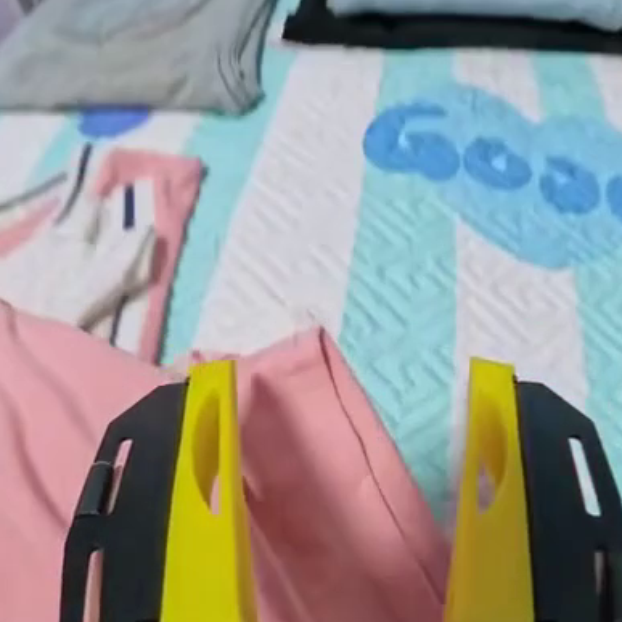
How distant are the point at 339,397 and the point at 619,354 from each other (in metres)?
0.18

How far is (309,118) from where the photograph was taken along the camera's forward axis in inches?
14.59

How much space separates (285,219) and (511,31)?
33.2 cm

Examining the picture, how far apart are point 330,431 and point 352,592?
83 millimetres

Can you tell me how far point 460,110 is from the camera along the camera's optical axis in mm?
365

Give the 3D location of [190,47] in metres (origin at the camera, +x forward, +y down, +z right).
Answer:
(0.414, -0.268, -0.126)

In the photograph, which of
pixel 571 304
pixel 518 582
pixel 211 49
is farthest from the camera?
pixel 211 49

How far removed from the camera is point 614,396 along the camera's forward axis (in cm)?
22.6

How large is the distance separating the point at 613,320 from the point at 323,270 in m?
0.19

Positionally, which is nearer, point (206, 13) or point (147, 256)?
point (147, 256)

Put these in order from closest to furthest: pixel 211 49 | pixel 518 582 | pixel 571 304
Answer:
pixel 518 582
pixel 571 304
pixel 211 49

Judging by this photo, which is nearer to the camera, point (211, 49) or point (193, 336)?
point (193, 336)

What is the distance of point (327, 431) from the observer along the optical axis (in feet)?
0.75

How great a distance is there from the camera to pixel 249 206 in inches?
12.68

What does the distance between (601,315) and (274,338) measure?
0.21 metres

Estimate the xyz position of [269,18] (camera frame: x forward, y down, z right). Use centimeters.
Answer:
(46.8, -33.9, -5.5)

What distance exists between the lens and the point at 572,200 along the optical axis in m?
0.30

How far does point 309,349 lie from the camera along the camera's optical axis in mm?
252

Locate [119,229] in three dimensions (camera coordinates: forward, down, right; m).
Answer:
(0.324, -0.063, -0.144)

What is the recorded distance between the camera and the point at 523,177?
318mm

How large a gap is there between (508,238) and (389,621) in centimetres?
24.9

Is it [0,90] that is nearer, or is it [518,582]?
[518,582]

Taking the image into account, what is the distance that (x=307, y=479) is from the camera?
0.715 feet
